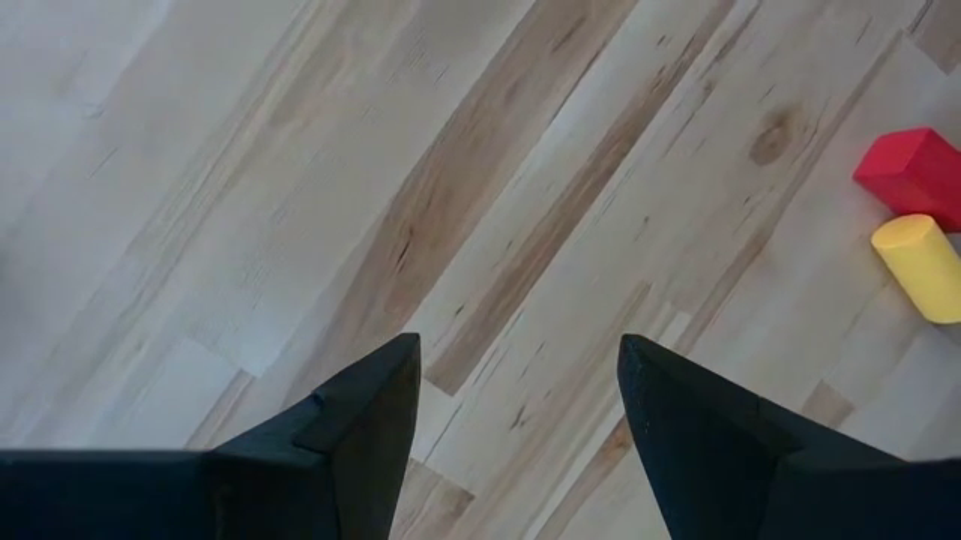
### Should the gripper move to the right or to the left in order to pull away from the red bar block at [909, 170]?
left

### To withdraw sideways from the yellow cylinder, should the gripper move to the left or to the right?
left

